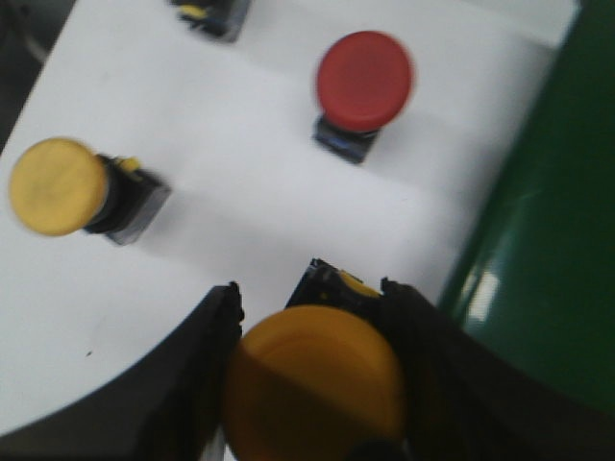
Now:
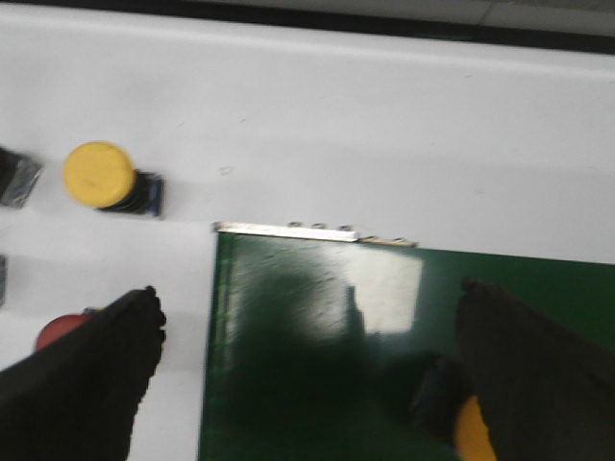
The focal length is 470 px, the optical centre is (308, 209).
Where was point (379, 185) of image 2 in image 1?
out of view
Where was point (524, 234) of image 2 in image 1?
out of view
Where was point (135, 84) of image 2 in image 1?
out of view
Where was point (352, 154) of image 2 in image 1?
out of view
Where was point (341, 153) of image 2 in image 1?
out of view
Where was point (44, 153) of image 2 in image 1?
out of view
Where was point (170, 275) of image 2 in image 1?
[435, 64]
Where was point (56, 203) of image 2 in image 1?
out of view
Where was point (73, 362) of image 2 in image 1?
on the gripper
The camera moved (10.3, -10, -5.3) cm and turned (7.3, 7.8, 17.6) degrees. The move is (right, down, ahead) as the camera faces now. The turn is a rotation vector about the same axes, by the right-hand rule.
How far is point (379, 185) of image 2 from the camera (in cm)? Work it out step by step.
In image 1: out of view, so can't triangulate
Depth ≈ 33.5 cm
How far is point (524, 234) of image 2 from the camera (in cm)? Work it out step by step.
In image 1: out of view, so can't triangulate
Depth ≈ 33.1 cm
